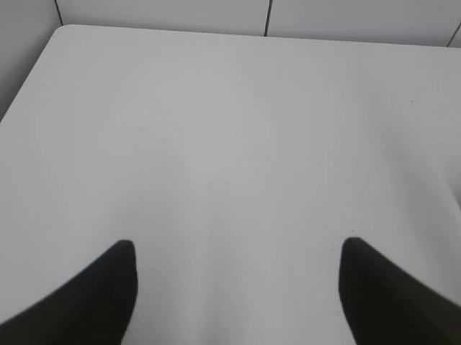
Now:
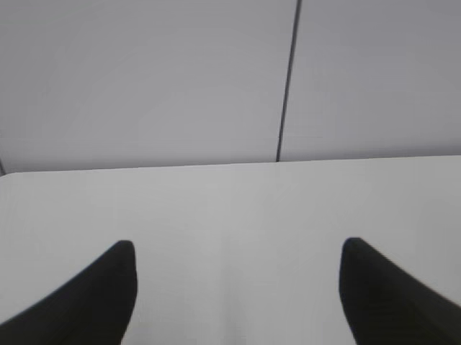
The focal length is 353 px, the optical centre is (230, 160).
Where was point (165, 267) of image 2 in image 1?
[200, 88]
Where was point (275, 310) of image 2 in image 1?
[264, 115]
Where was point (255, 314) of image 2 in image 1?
[252, 115]
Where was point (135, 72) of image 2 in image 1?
out of view
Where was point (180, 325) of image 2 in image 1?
[207, 114]
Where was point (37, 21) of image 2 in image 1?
out of view
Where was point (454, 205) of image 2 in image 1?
[400, 80]
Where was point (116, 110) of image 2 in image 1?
out of view
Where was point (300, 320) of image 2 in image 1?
[278, 120]
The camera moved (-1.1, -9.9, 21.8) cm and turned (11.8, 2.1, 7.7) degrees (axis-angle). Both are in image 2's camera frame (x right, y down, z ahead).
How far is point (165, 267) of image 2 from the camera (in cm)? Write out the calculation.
In image 1: (200, 88)
Lens distortion: small
With the camera's turn undone = (200, 88) rotated by (-11.8, -2.1, -7.7) degrees = (183, 167)
Shift in y = 167 - 267 = -100 px
Pixels from centre = 167 - 160 = 7 px
Depth = (focal length * move down - pixels from centre * move ahead) / shift = (353 * (-9.9) - 7 * 21.8) / (-100) = (-3494.7 - 152.6) / (-100) = -3647.3 / (-100) = 36.5 cm
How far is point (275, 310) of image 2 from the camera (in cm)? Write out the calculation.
In image 1: (264, 115)
Lens distortion: small
With the camera's turn undone = (264, 115) rotated by (-11.8, -2.1, -7.7) degrees = (249, 185)
Shift in y = 185 - 310 = -125 px
Pixels from centre = 185 - 160 = 25 px
Depth = (focal length * move down - pixels from centre * move ahead) / shift = (353 * (-9.9) - 25 * 21.8) / (-125) = (-3494.7 - 545) / (-125) = -4039.7 / (-125) = 32.3 cm
